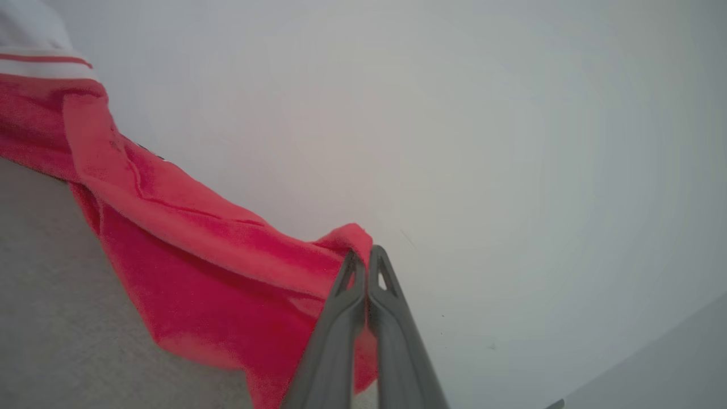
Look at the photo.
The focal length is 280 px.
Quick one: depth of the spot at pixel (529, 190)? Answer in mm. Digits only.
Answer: 284
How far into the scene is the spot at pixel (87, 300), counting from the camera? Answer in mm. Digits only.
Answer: 155
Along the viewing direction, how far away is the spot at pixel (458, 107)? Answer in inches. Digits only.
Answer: 11.5
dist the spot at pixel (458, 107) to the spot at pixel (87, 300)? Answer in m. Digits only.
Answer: 0.330
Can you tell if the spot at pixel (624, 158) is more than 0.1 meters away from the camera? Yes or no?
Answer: yes
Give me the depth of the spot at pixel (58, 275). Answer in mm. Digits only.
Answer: 158
